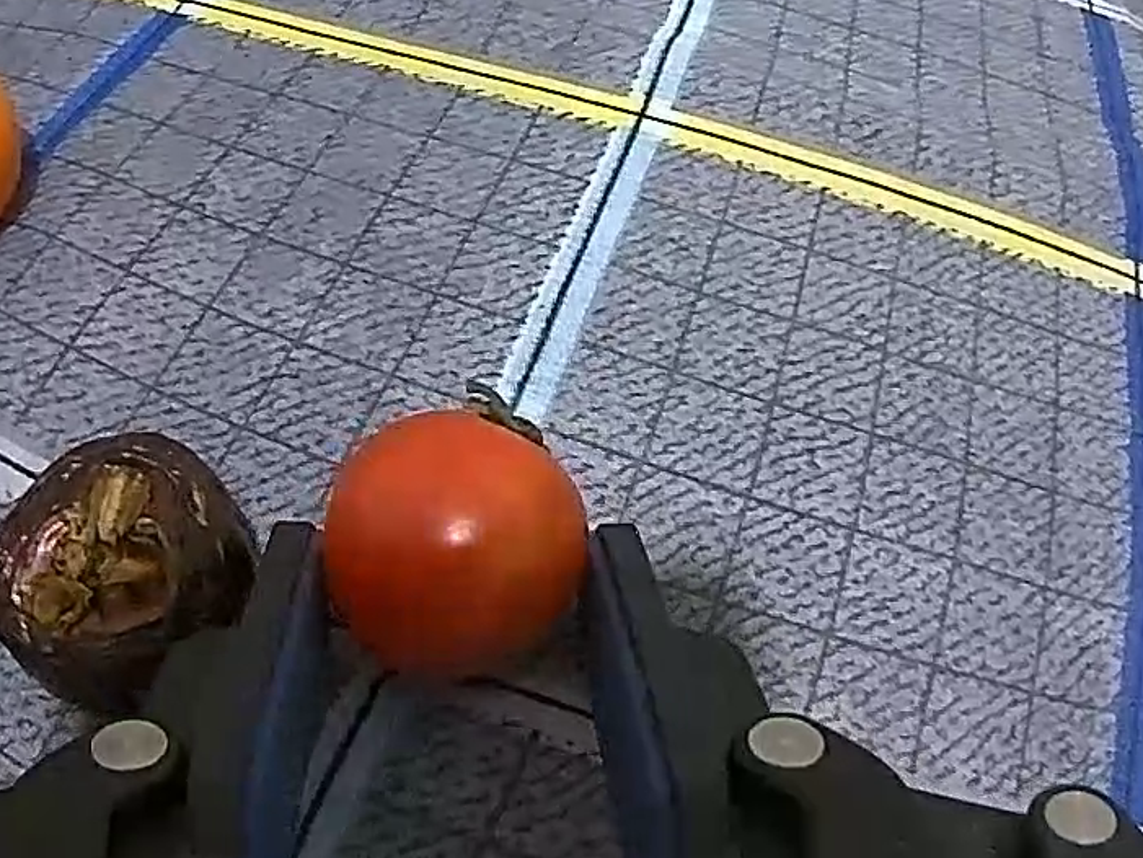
Q: Quick check: width of the red tomato at (x=452, y=532)?
A: ~1.2 inches
Q: Give me the depth of the brown wrinkled fruit at (x=126, y=547).
A: ~4.3 inches
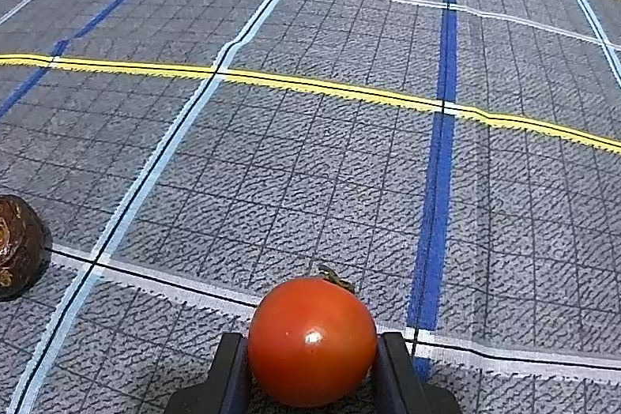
Q: Give me the depth of the red tomato at (x=313, y=335).
A: ~4.1 inches
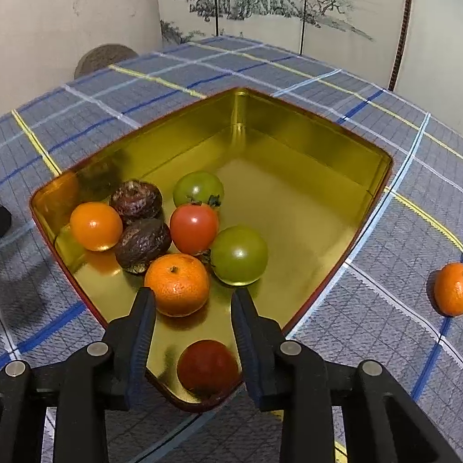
Q: Give me the depth of the orange at (x=177, y=279).
A: ~5.9 inches
